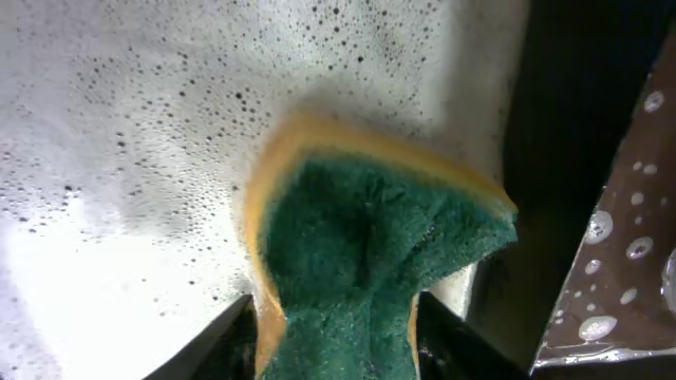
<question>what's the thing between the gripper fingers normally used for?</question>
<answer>It's a sponge, normally used for scrubbing and wiping things clean.</answer>
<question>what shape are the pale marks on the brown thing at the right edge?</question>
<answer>They're rounded, mostly ovals of different sizes.</answer>
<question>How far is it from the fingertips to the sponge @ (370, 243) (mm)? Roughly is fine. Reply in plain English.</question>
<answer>From the fingertips, the distance to the sponge @ (370, 243) comes to 23 mm.</answer>
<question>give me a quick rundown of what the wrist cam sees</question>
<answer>A sponge with a dark green side and an orange-yellow side is at the black gripper fingers, against a pale, shiny surface covered in droplets or specks. On the right there's a black strip and part of a brown surface with pale, rounded spots.</answer>
